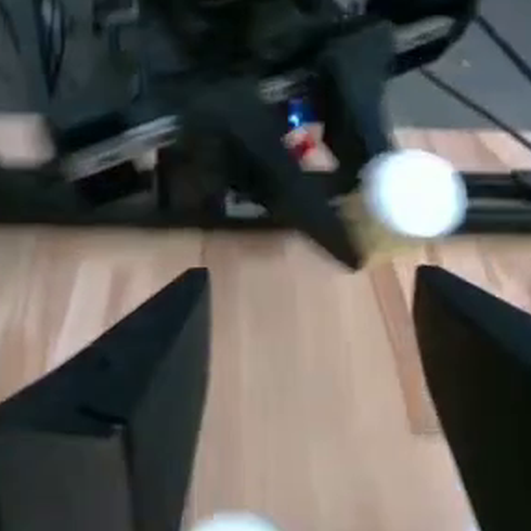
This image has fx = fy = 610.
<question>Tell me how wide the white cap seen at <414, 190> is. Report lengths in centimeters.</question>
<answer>The white cap seen at <414, 190>: about 2.9 centimeters.</answer>
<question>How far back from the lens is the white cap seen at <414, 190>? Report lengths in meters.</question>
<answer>The camera is 0.167 meters from the white cap seen at <414, 190>.</answer>
